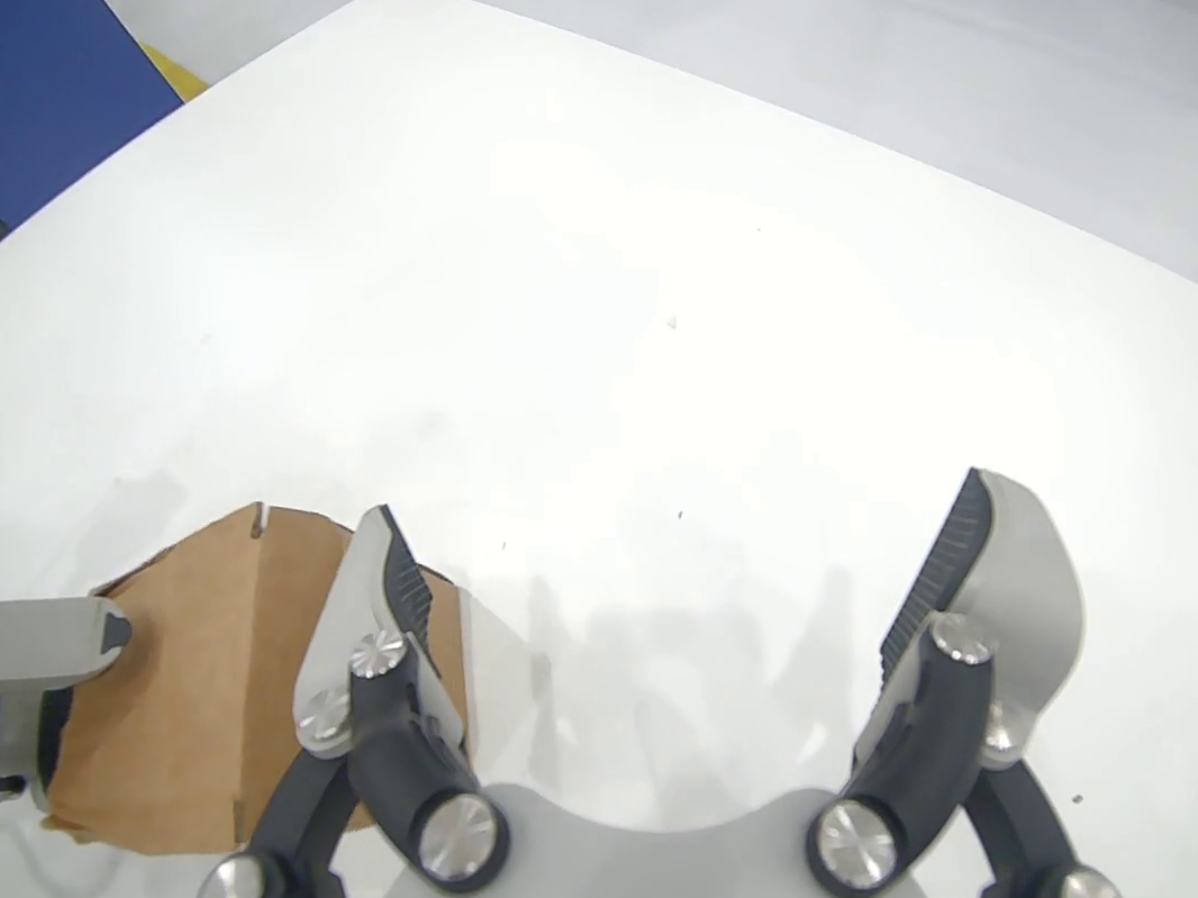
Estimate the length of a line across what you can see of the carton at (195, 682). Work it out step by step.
True span: about 8.8 cm
Opposite edges: (151, 853), (240, 510)
Apparent span = sqrt((240 - 151)^2 + (853 - 510)^2) = 354 px
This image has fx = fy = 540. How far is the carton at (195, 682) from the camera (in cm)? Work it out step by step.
Depth = focal length * true span / apparent span = 540 * 8.8 / 354 = 13.4 cm
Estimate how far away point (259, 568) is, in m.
0.141
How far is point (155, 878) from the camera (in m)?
0.188
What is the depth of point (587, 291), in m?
0.296
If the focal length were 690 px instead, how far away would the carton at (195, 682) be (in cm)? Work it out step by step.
Depth = focal length * true span / apparent span = 690 * 8.8 / 354 = 17.2 cm
